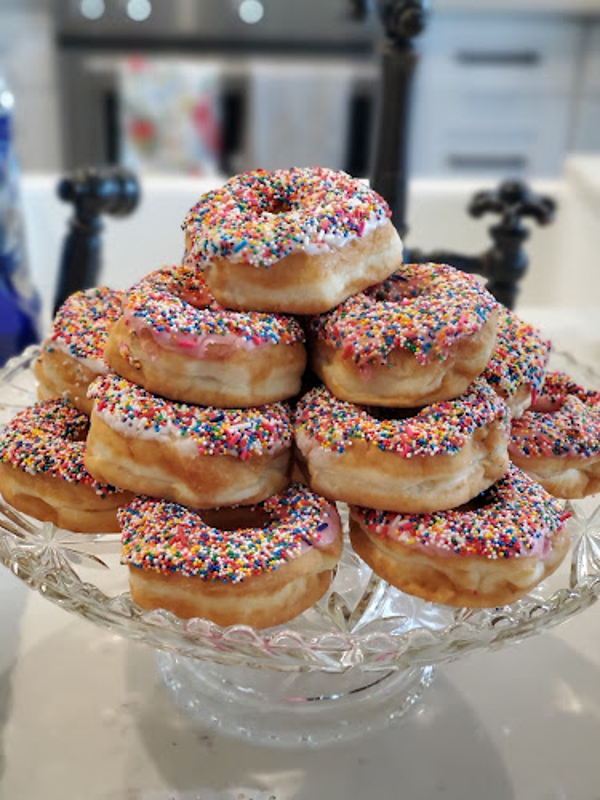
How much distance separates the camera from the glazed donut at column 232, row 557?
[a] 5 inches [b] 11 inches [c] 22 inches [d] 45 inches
c
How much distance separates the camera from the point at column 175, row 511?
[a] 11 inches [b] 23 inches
b
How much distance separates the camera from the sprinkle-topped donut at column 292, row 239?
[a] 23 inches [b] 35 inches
a
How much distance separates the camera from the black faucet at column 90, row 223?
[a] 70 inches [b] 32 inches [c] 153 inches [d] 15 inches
b
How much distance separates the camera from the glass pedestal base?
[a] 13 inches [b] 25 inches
b
